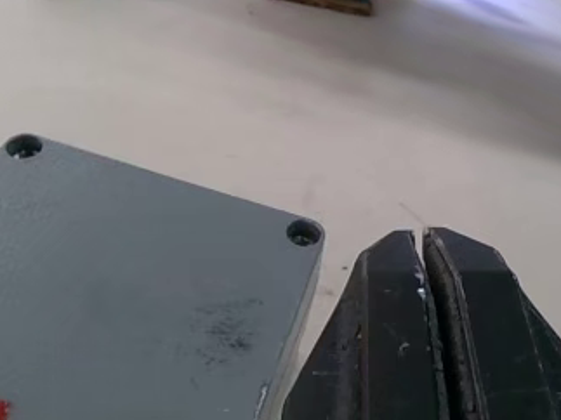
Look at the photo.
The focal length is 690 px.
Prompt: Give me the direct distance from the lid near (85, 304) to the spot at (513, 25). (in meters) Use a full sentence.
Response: A straight line from the lid near (85, 304) to the spot at (513, 25) would be 0.273 meters long.

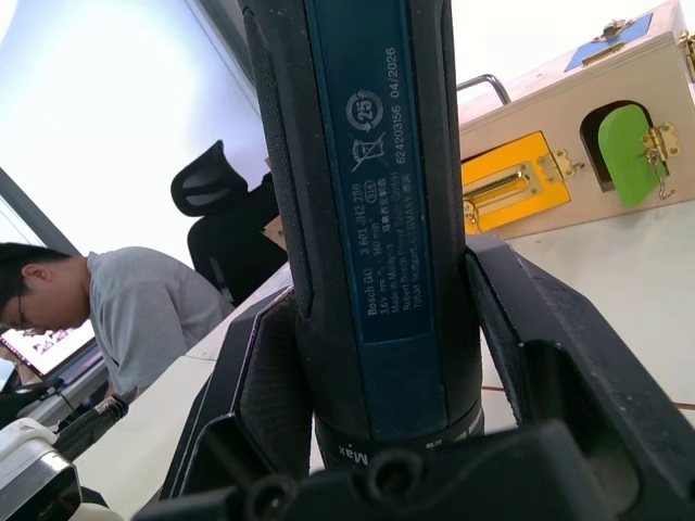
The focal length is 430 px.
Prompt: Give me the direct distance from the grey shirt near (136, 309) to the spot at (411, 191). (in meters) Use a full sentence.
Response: A straight line from the grey shirt near (136, 309) to the spot at (411, 191) would be 0.988 meters long.

